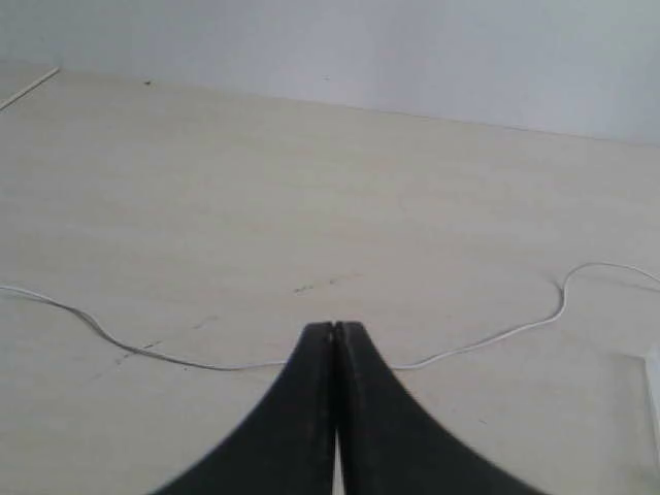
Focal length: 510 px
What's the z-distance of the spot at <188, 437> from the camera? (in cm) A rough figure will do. 28 cm
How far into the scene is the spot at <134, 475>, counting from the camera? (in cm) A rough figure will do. 26 cm
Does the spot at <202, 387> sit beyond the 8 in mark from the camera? Yes
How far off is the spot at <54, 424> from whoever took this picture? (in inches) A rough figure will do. 11 in
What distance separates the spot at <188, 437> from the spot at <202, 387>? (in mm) 32 mm
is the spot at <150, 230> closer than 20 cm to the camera No
